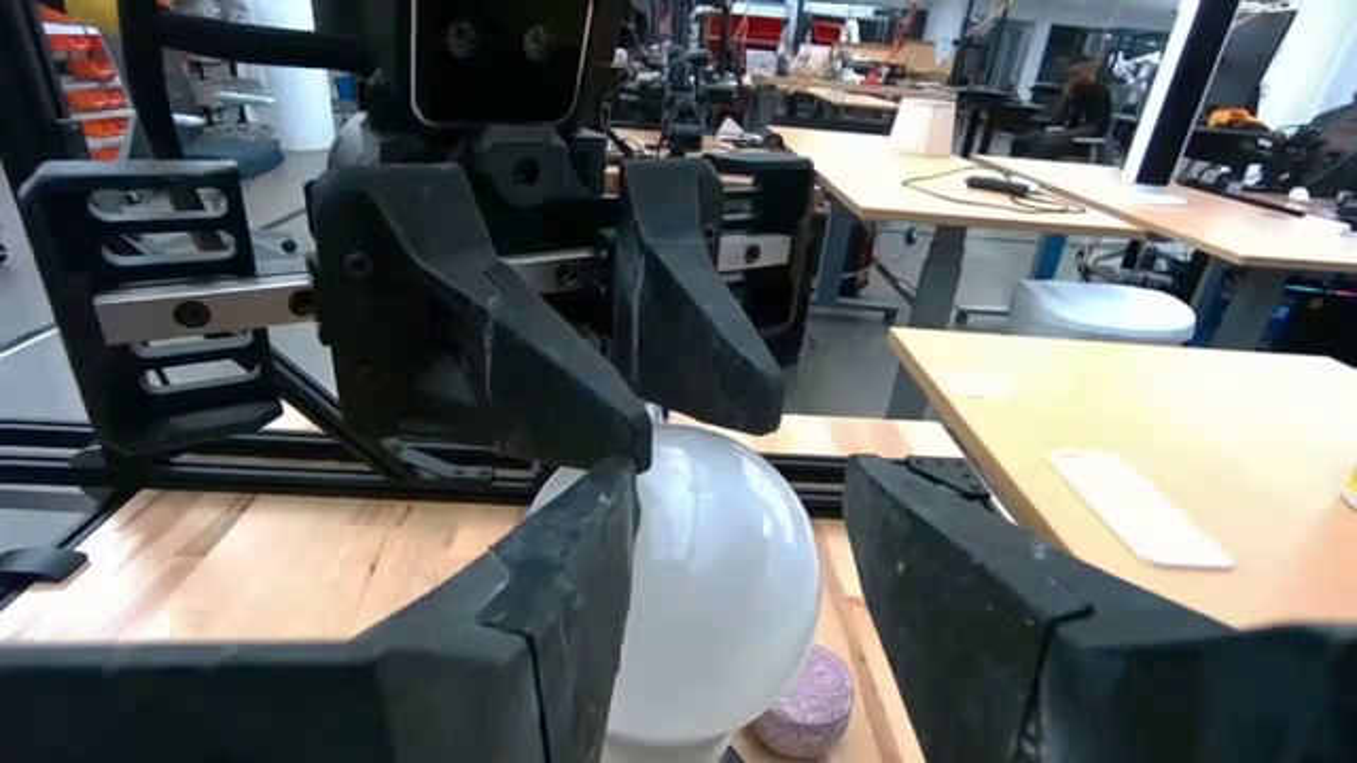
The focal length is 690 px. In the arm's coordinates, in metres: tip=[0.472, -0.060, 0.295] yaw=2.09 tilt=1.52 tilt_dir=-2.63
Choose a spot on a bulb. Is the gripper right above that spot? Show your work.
Bulb: pixel (711, 573)
Going straight down, the gripper lands at: (734, 567)
Gap right in the image: about -0.004 m
Gap up in the image: about 0.000 m
Image right, in the arm's axes = (cos(yaw), sin(yaw)) = (cos(2.09), sin(2.09)) = (-0.496, 0.868)
Image up, in the arm's axes = (-sin(yaw), cos(yaw)) = (-0.868, -0.496)
Move = gap right * image right + gap up * image up = -0.004 * (-0.496, 0.868) + 0.000 * (-0.868, -0.496) = (0.002, -0.003) m
Goal = tip + move = (0.472, -0.060) + (0.002, -0.003) = (0.474, -0.063) m
Distance to move = sqrt(0.002^2 + (-0.003)^2) = 0.004 m
Lined up (within 0.02 m)? 0.004 < 0.02, so yes
